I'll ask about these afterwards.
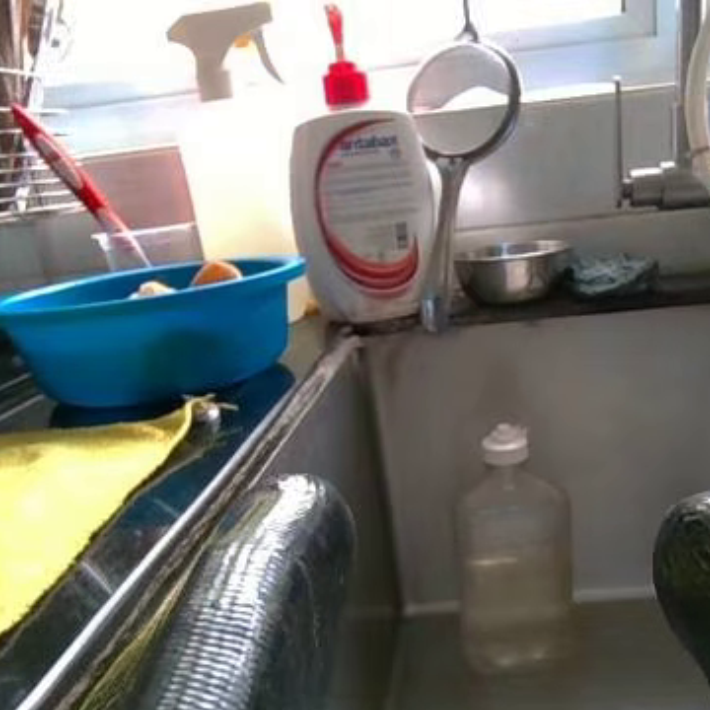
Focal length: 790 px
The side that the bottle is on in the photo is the right.
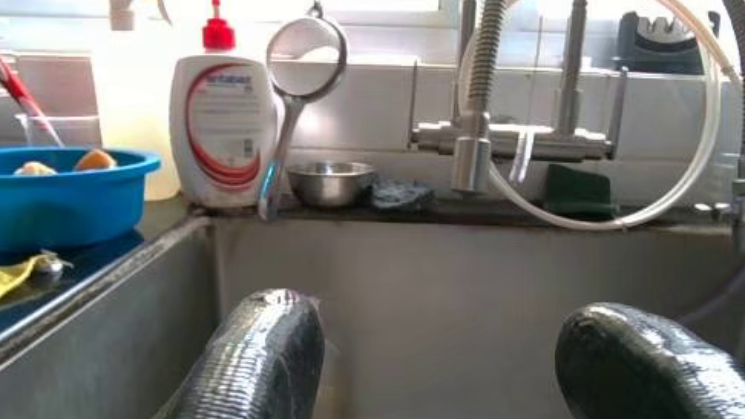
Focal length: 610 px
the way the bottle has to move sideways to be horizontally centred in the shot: right.
